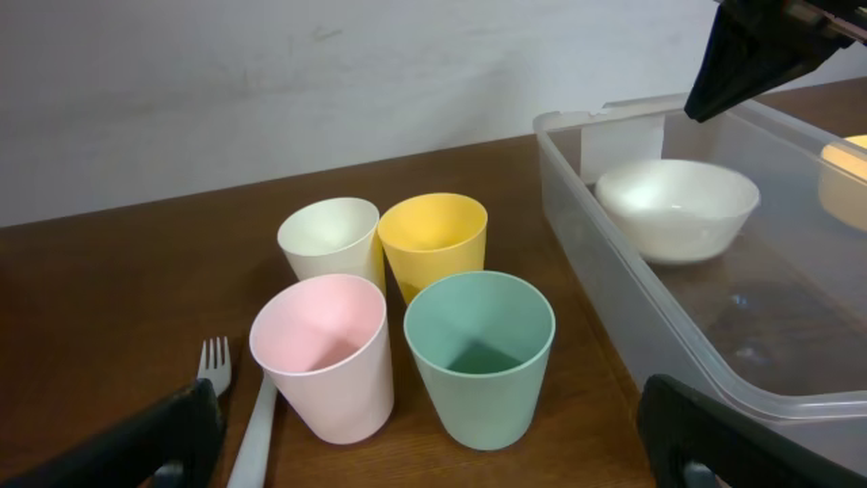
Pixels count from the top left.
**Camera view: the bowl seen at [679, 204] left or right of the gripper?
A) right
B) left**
A

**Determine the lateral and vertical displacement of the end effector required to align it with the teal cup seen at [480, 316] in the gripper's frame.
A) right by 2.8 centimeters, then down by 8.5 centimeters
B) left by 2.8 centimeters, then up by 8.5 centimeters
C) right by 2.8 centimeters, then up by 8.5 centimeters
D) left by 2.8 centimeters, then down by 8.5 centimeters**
A

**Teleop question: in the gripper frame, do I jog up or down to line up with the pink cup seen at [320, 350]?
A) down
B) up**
A

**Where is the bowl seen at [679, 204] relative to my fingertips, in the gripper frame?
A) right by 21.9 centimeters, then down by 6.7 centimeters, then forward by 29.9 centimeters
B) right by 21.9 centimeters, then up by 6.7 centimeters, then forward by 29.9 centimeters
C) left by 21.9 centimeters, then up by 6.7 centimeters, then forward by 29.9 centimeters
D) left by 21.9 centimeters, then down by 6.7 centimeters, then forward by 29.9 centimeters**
A

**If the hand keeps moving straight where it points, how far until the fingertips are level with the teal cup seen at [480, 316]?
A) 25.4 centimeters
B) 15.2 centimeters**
B

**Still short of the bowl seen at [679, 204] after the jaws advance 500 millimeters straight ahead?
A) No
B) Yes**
A

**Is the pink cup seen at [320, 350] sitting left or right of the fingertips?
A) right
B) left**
B

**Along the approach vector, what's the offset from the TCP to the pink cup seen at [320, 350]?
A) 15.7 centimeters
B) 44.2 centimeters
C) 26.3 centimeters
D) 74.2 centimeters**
A

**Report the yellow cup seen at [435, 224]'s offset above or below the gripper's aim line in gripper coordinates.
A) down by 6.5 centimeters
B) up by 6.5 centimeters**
A

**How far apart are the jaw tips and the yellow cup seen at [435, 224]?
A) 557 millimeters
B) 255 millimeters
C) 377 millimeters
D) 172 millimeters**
B

